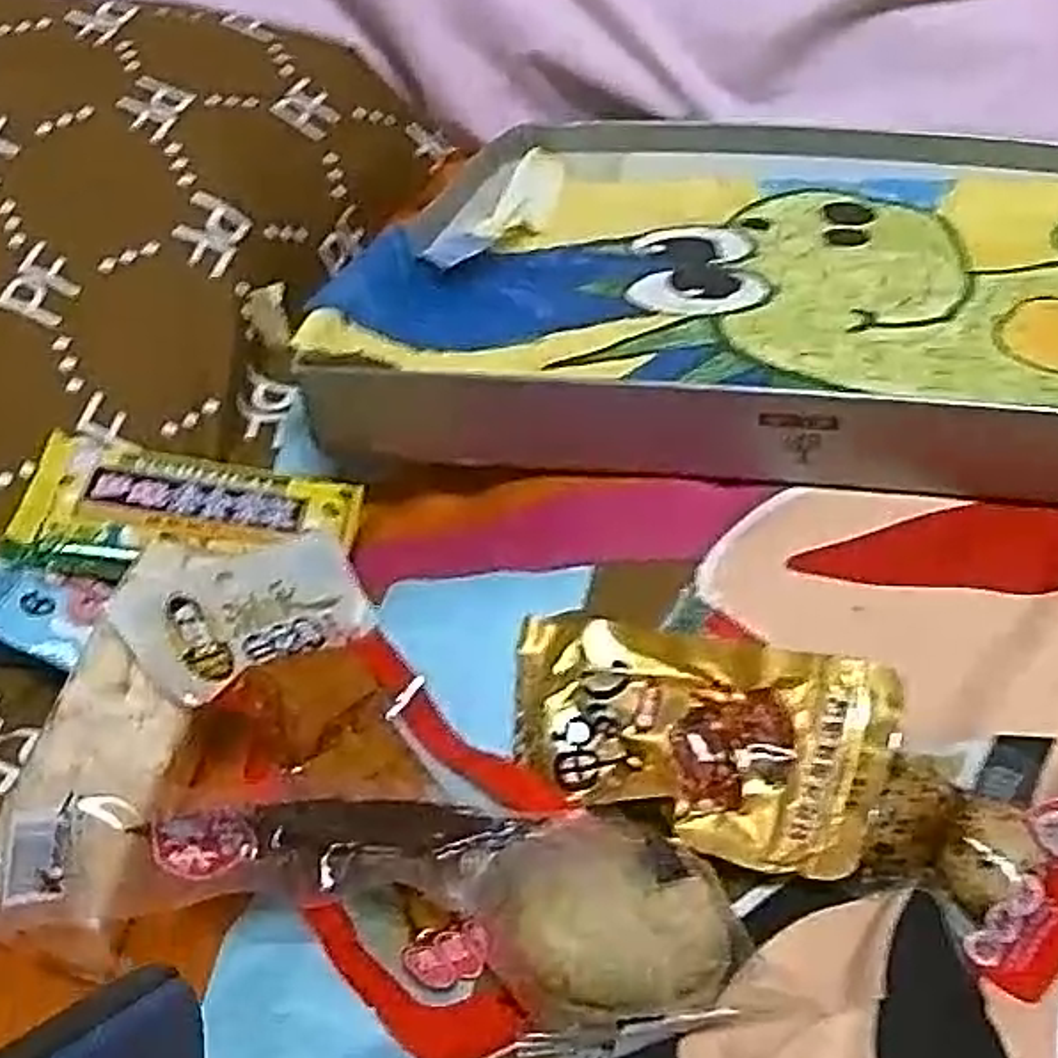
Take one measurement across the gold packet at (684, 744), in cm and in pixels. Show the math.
Real size ≈ 9.7 cm
Opposite edges: (519, 719), (886, 776)
Size in the image = √((886 − 519)² + (776 − 719)²) = 371 px
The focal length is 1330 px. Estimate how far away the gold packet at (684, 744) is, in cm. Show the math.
Depth = focal length × real size ÷ size in the image = 1330 × 9.7 ÷ 371 = 34.8 cm
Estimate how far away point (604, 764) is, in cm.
33.9
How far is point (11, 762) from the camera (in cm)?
33.5
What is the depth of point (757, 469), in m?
0.401
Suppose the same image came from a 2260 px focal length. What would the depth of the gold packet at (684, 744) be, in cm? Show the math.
Depth = focal length × real size ÷ size in the image = 2260 × 9.7 ÷ 371 = 59.1 cm
